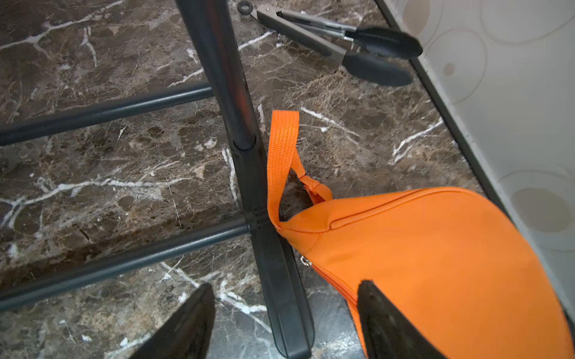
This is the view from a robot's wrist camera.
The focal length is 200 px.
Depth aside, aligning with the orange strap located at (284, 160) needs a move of 3 mm to the left and 20 mm up.
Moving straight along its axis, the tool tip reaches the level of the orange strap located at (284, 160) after 107 mm.
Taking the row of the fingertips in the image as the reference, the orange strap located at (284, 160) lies above it.
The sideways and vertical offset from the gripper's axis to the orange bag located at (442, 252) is 142 mm to the right and 51 mm down.
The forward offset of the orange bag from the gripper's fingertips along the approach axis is 75 mm.
